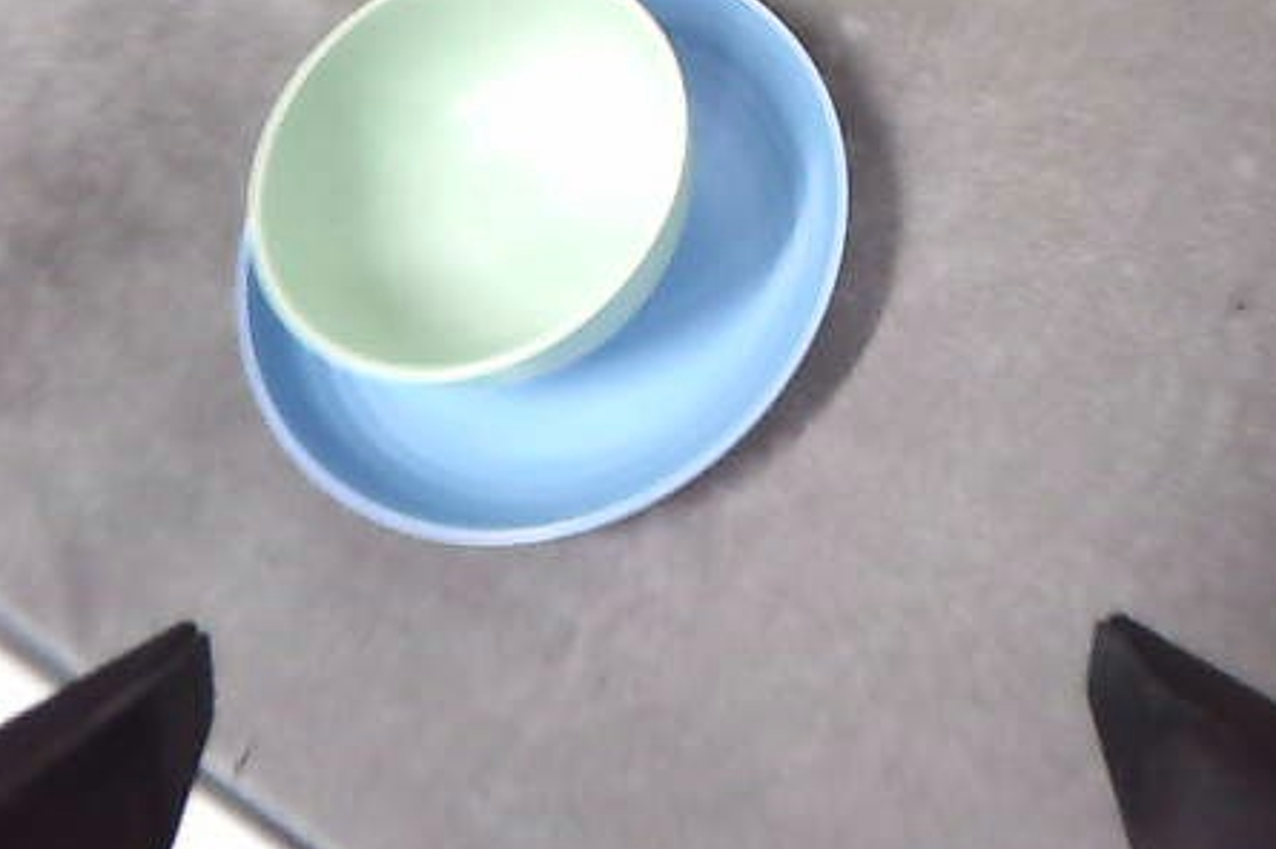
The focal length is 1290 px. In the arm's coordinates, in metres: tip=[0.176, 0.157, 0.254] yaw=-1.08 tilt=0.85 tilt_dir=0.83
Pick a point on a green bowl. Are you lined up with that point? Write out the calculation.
Green bowl: at (465, 210)
Where the gripper would land, going straight down: (973, 836)
Offset right in the image ≈ -0.141 m
Offset up in the image ≈ 0.190 m
Image right, in the arm's axes = (cos(yaw), sin(yaw)) = (cos(-1.08), sin(-1.08)) = (0.471, -0.882)
Image up, in the arm's axes = (-sin(yaw), cos(yaw)) = (0.882, 0.471)
Move = offset right × image right + offset up × image up = -0.141 × (0.471, -0.882) + 0.190 × (0.882, 0.471) = (0.101, 0.214) m
New position = tip + move = (0.176, 0.157) + (0.101, 0.214) = (0.277, 0.371) m
Length of the move = √(0.101² + 0.214²) = 0.237 m
Lined up (within 0.02 m)? 0.237 ≥ 0.02, so no
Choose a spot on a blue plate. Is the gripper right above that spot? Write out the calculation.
Blue plate: at (543, 457)
Where the gripper would land, going straight down: (973, 836)
Offset right in the image ≈ -0.115 m
Offset up in the image ≈ 0.107 m
Image right, in the arm's axes = (cos(yaw), sin(yaw)) = (cos(-1.08), sin(-1.08)) = (0.471, -0.882)
Image up, in the arm's axes = (-sin(yaw), cos(yaw)) = (0.882, 0.471)
Move = offset right × image right + offset up × image up = -0.115 × (0.471, -0.882) + 0.107 × (0.882, 0.471) = (0.040, 0.152) m
New position = tip + move = (0.176, 0.157) + (0.040, 0.152) = (0.216, 0.309) m
Length of the move = √(0.040² + 0.152²) = 0.157 m
Lined up (within 0.02 m)? 0.157 ≥ 0.02, so no
